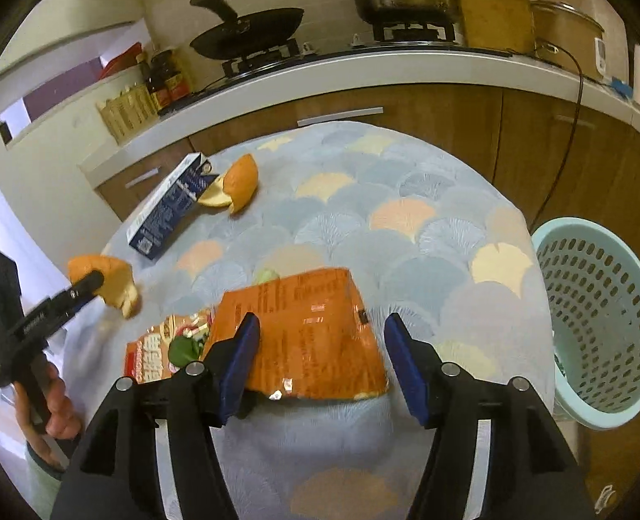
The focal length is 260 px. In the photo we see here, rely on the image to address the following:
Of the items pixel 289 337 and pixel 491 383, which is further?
pixel 289 337

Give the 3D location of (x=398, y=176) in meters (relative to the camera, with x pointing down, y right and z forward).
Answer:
(-0.084, 0.079, 0.238)

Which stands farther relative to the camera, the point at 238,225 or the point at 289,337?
the point at 238,225

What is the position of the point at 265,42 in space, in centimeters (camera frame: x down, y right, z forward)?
(-52.2, -13.4, 44.2)

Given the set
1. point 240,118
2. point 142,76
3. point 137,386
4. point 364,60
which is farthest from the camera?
point 142,76

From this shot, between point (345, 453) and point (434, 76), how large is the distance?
45.6 cm

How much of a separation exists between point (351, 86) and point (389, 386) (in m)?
0.391

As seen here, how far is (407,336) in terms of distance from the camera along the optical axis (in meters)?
0.098

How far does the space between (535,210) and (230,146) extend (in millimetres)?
698

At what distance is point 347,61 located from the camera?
0.968 feet

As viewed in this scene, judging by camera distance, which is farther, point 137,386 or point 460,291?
point 460,291

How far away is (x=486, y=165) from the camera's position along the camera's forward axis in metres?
0.400

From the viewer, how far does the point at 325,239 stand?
0.685 feet

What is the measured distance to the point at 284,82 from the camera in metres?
0.327

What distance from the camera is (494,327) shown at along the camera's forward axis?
0.129 m

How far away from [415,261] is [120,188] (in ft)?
2.338

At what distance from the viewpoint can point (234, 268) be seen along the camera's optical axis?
21.6 cm

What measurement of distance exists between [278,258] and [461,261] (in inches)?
5.64

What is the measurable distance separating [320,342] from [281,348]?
0.020 meters

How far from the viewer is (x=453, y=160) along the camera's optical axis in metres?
0.239

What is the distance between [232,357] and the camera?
3.41 inches

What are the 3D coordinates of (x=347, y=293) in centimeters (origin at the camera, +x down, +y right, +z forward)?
(1.9, 1.5, 14.0)

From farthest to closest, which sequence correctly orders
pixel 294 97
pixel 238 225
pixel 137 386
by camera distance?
pixel 294 97 > pixel 238 225 > pixel 137 386
